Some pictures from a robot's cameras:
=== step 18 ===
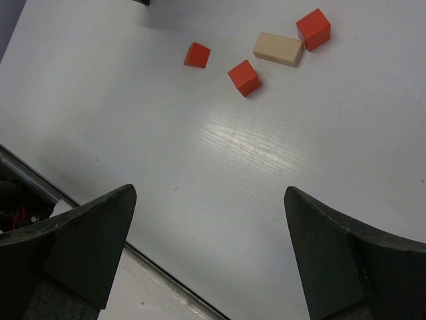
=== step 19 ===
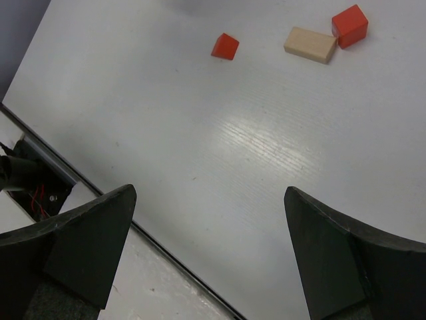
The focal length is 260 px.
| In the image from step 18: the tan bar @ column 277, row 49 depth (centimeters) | 33.2 |
